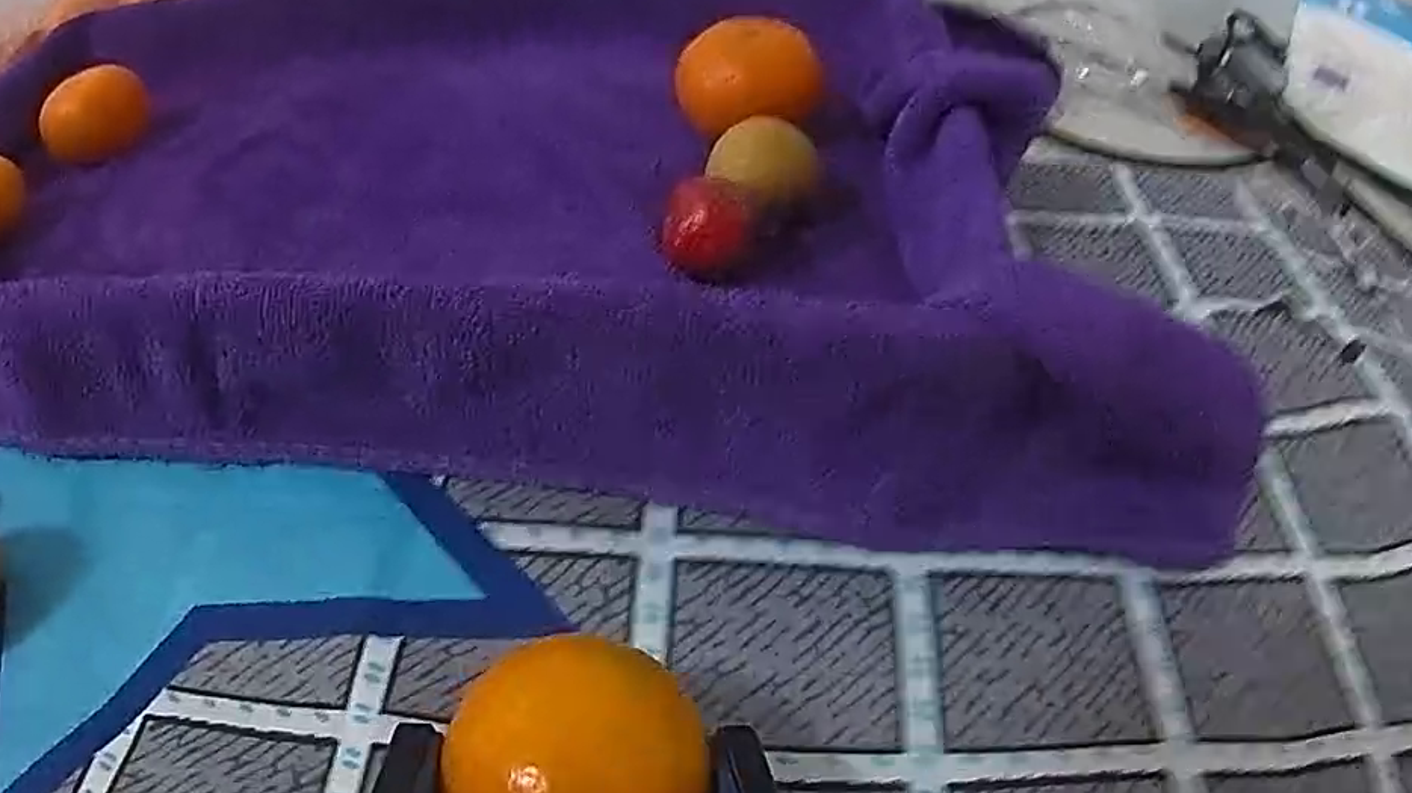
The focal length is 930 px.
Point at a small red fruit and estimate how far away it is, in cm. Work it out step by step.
Location: (711, 221)
Edges: (664, 216), (754, 240)
Span in pixels = sqrt((754 - 664)^2 + (240 - 216)^2) = 93 px
True span: about 2.0 cm
Distance = focal length * true span / span in pixels = 930 * 2.0 / 93 = 20.0 cm
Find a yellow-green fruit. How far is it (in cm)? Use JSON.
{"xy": [762, 153], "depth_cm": 19.8}
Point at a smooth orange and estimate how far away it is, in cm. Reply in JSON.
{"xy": [576, 752], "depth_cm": 10.2}
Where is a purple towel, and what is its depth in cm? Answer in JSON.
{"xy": [375, 240], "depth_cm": 22.0}
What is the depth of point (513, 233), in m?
0.216
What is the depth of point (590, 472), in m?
0.162
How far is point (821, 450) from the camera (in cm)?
14.8
